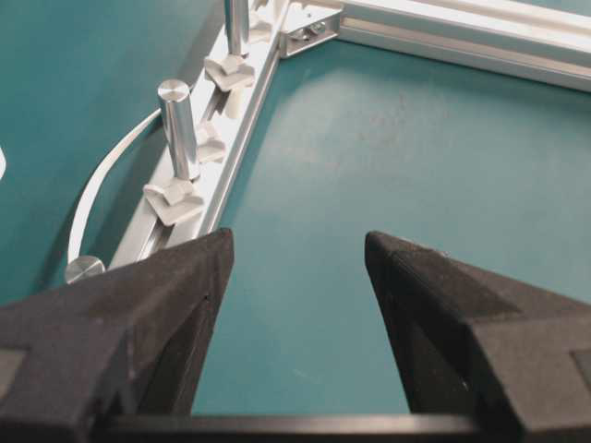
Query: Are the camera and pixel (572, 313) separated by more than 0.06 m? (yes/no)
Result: Yes
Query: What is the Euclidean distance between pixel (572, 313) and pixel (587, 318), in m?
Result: 0.003
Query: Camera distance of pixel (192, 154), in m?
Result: 0.244
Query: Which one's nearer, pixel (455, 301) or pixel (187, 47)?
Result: pixel (455, 301)
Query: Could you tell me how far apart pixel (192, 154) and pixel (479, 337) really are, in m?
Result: 0.173
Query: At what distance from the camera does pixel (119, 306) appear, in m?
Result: 0.095
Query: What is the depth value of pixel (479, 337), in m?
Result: 0.091
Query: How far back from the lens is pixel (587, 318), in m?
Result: 0.092
